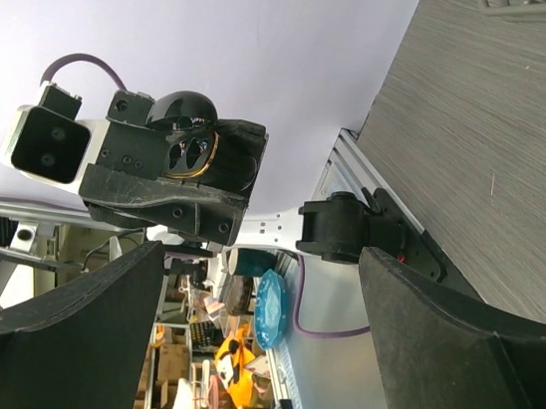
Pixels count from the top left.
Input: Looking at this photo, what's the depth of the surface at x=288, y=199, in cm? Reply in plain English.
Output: The depth of the surface at x=288, y=199 is 86.8 centimeters.
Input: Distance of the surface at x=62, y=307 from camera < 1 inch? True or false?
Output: false
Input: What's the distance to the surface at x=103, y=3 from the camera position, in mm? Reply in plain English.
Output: From where the picture was taken, the surface at x=103, y=3 is about 592 millimeters away.
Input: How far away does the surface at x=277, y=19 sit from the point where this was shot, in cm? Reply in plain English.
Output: Seen from the camera, the surface at x=277, y=19 lies at a depth of 65.0 centimeters.
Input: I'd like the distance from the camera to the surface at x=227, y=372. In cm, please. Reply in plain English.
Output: The camera sees the surface at x=227, y=372 at a depth of 255.4 centimeters.
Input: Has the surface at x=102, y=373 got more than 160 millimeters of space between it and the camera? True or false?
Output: false
